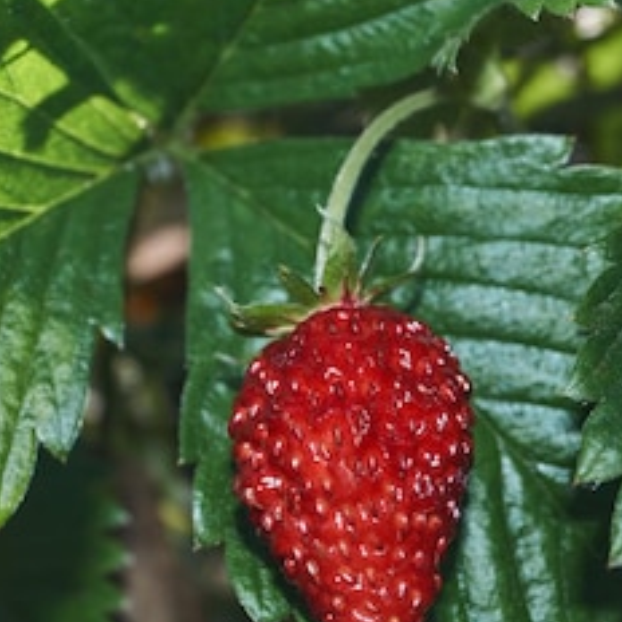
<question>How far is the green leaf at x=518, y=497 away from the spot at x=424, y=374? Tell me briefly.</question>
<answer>Roughly 1.4 cm.</answer>
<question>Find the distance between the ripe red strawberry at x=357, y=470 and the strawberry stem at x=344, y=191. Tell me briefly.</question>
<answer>roughly 1.8 cm</answer>
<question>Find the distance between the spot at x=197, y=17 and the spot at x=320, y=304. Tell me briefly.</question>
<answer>Just about 2.1 cm.</answer>
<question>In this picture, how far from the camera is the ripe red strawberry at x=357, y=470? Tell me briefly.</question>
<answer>15.2 cm.</answer>
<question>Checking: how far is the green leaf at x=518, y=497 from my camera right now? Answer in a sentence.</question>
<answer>That's 16.5 cm.</answer>
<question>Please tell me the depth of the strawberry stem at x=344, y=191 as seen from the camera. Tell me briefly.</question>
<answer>About 16.3 cm.</answer>
